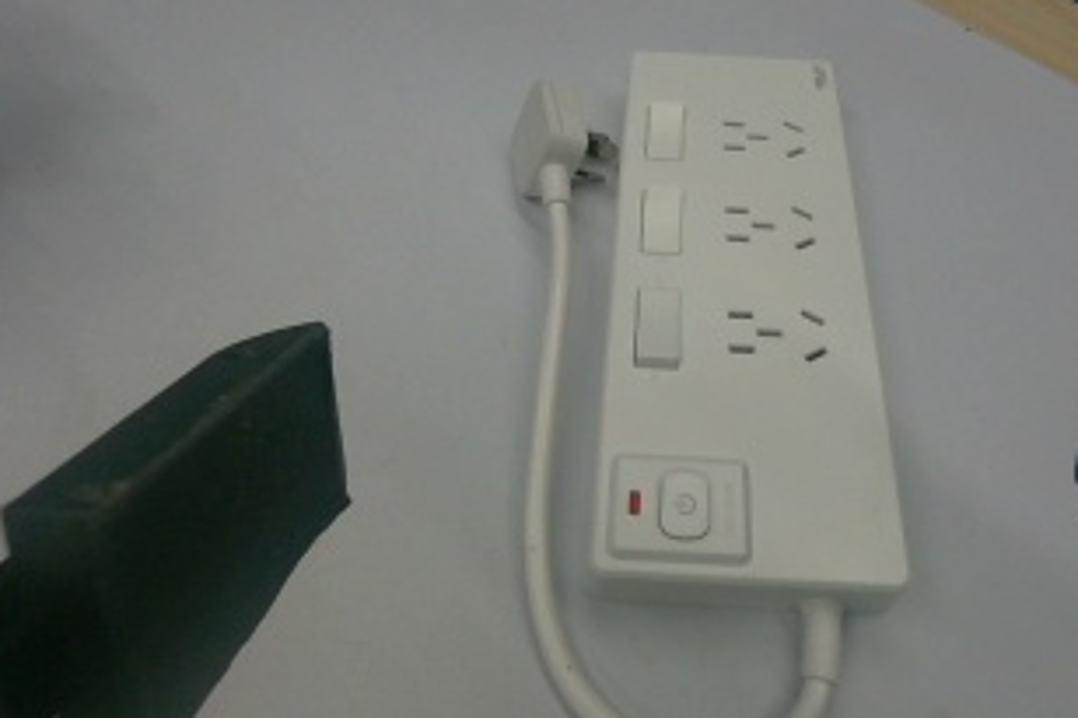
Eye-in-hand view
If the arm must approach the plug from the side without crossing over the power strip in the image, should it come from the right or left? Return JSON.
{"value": "left"}
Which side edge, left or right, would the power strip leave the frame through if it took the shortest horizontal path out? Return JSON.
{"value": "right"}
